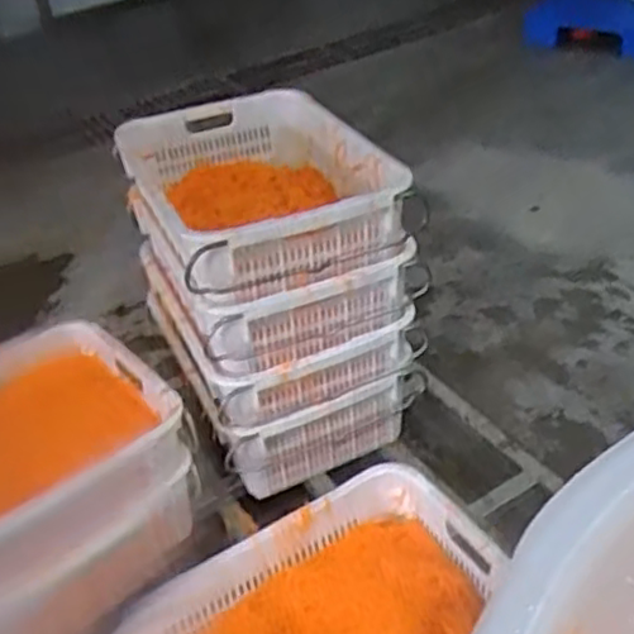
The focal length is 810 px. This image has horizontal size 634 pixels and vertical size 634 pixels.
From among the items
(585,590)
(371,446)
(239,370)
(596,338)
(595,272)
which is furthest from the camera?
(595,272)

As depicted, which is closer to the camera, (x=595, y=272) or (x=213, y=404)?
(x=213, y=404)

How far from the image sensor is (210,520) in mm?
1757

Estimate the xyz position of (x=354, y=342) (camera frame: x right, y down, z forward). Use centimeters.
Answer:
(7.3, 4.8, 155.2)

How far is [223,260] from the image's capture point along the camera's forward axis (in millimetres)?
1323

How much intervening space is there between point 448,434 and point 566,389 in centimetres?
39.0

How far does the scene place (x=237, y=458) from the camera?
1.630 meters

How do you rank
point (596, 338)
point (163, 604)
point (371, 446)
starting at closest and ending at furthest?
1. point (163, 604)
2. point (371, 446)
3. point (596, 338)

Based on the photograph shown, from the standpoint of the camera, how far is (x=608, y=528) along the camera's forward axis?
0.608 m

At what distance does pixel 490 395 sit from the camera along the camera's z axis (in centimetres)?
220.9

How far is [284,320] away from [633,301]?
4.394 ft

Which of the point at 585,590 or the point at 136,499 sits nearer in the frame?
the point at 585,590

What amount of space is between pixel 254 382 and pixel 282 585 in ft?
1.205

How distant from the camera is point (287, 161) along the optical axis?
6.179 ft

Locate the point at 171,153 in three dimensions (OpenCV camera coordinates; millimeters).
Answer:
(-318, -357, 1792)

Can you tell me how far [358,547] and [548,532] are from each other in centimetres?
87.3

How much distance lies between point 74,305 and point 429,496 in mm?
1780

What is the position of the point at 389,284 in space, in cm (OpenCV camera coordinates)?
(13.5, -6.2, 152.2)

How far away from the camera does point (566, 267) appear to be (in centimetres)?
265.0

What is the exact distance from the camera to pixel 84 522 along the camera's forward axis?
1.537 metres

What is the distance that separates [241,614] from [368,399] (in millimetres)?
505

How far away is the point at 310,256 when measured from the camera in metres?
1.413

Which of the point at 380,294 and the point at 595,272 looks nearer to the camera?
the point at 380,294
